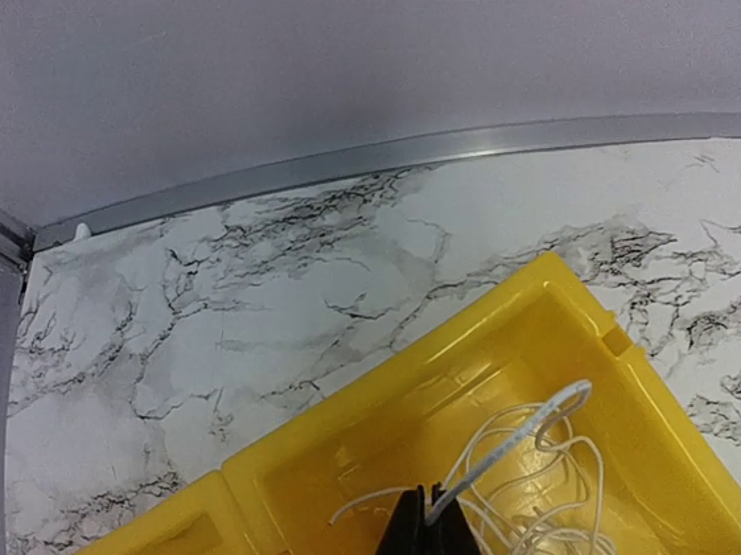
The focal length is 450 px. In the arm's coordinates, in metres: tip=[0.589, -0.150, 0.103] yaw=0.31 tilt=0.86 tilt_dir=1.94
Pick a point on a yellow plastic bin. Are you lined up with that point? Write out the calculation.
Yellow plastic bin: at (682, 522)
Going straight down, the gripper lands at: (428, 509)
Offset right in the image: about 0.084 m
Offset up in the image: about -0.019 m
Image right, in the arm's axes = (cos(yaw), sin(yaw)) = (cos(0.31), sin(0.31)) = (0.952, 0.305)
Image up, in the arm's axes = (-sin(yaw), cos(yaw)) = (-0.305, 0.952)
Move = offset right * image right + offset up * image up = 0.084 * (0.952, 0.305) + (-0.019) * (-0.305, 0.952) = (0.086, 0.008) m
New position = tip + move = (0.589, -0.150) + (0.086, 0.008) = (0.675, -0.142) m
Distance to move = sqrt(0.086^2 + 0.008^2) = 0.086 m
Lined up (within 0.02 m)? 0.086 >= 0.02, so no
